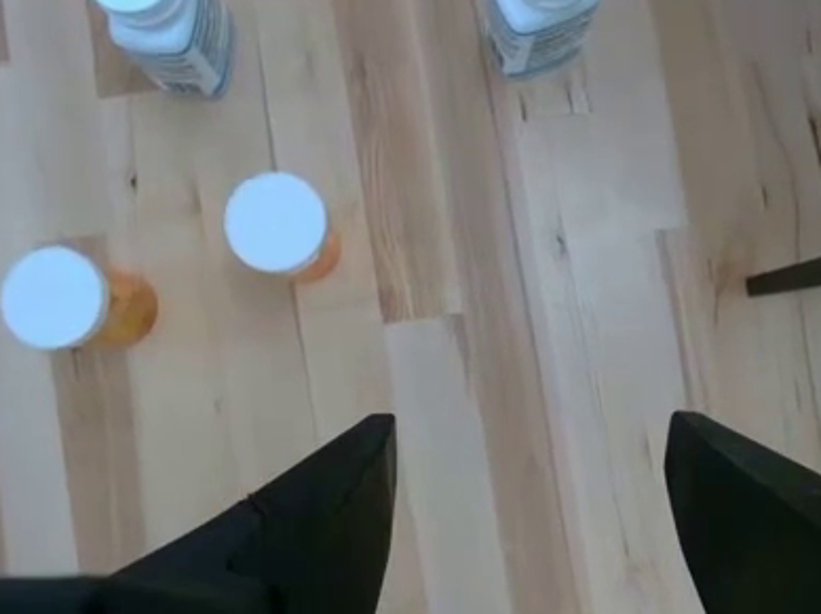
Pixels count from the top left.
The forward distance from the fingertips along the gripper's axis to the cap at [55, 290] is 0.189 metres.
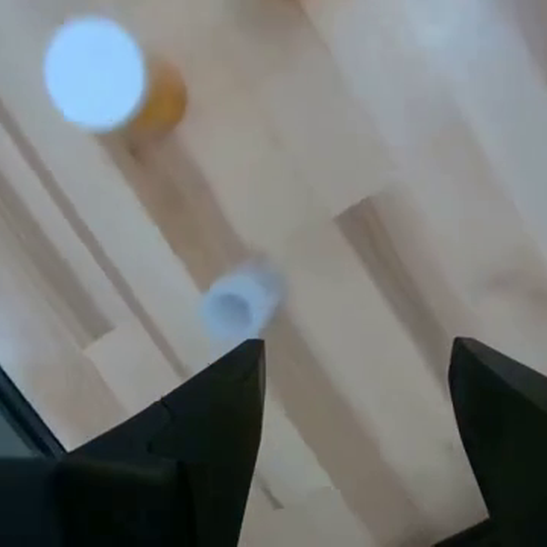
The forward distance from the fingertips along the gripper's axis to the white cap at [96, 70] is 0.129 metres.
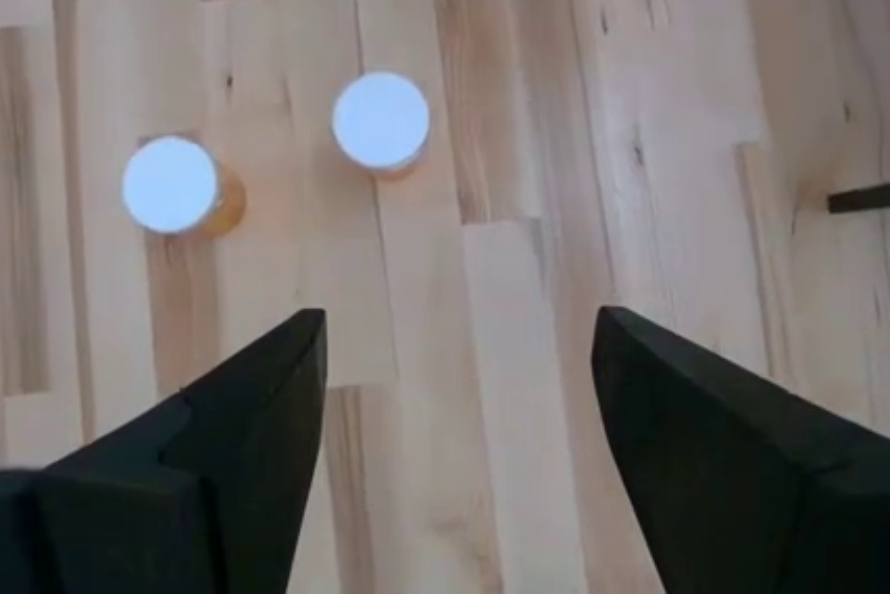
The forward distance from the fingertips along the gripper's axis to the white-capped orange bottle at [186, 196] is 0.203 metres.
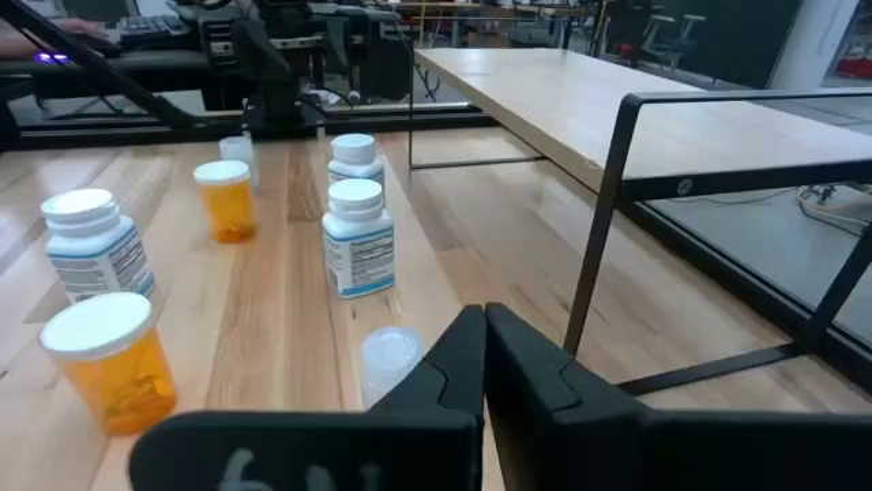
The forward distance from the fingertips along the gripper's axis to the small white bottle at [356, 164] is 0.319 metres.
